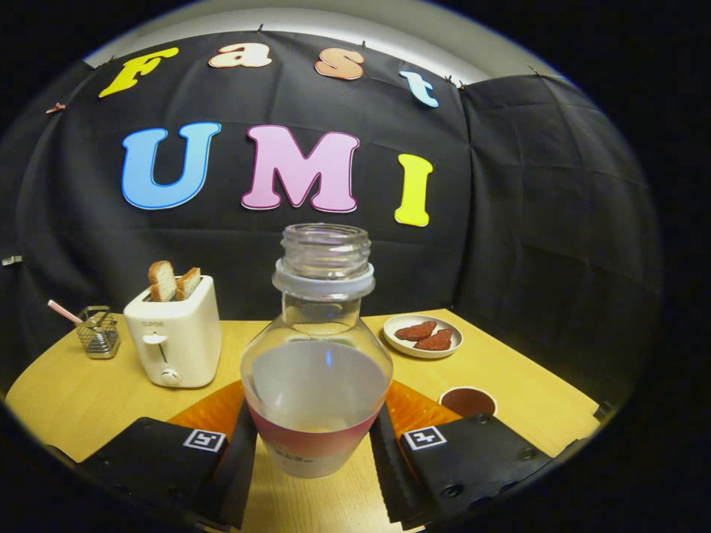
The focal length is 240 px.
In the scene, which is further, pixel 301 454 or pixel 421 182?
pixel 421 182

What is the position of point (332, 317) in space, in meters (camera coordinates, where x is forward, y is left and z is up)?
(0.081, 0.007, -0.020)

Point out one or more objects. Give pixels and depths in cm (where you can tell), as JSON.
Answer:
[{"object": "orange coaster", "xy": [210, 411], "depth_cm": 7.8}, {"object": "white plate", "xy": [423, 335], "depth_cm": 53.1}, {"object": "small wire basket", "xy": [98, 333]}, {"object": "clear bottle", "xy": [318, 355]}, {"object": "wooden table", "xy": [81, 400]}, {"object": "brown cup", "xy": [467, 402], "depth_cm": 22.2}]

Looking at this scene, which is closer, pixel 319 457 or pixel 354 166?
pixel 319 457

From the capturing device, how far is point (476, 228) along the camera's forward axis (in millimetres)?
1018

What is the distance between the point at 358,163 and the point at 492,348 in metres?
0.72

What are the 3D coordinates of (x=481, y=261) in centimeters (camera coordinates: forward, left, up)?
(101.5, -58.2, 3.1)

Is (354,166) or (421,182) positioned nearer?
(354,166)

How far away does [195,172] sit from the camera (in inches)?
19.70

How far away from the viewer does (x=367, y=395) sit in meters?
0.08

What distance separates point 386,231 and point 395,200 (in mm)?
130

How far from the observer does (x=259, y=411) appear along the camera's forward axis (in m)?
0.07

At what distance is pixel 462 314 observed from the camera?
1.08 metres

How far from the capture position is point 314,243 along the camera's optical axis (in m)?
0.07

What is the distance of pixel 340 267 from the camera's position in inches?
3.03

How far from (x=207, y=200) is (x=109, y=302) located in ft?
1.53

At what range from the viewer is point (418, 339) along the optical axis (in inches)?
20.53

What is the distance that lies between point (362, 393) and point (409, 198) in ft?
2.77
